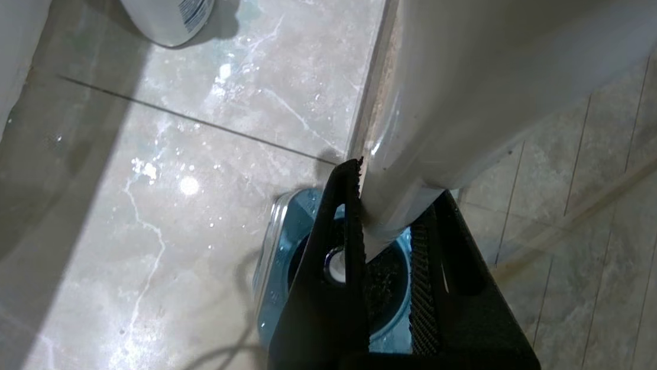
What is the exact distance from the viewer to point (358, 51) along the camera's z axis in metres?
0.432

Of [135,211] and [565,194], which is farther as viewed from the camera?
[565,194]

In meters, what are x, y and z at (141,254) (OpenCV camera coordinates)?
(-0.183, 0.068, 0.374)

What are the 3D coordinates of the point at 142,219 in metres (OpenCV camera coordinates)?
(-0.182, 0.034, 0.376)

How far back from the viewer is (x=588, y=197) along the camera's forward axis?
47.9 centimetres

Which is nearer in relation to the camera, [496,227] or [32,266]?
[32,266]

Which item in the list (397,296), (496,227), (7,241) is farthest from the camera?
(496,227)

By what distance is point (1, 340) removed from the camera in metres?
0.346

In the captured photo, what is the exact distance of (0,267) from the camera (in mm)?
348

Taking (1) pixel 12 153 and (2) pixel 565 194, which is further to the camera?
(2) pixel 565 194

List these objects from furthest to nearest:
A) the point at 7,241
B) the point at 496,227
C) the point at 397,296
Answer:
the point at 496,227, the point at 7,241, the point at 397,296

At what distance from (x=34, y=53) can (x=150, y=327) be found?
277mm

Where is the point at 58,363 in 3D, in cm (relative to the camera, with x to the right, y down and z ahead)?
(-25.1, 16.6, 35.5)

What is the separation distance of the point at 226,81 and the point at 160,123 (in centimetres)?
7.7

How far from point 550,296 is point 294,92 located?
0.399 metres

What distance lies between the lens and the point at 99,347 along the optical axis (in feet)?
1.193

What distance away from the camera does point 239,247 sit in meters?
0.395

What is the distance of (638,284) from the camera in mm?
492

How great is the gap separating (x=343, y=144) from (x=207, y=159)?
14.4 centimetres

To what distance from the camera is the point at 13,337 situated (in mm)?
348

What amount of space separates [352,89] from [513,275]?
294 millimetres

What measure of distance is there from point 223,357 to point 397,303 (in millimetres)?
231

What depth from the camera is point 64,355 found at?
0.357 metres
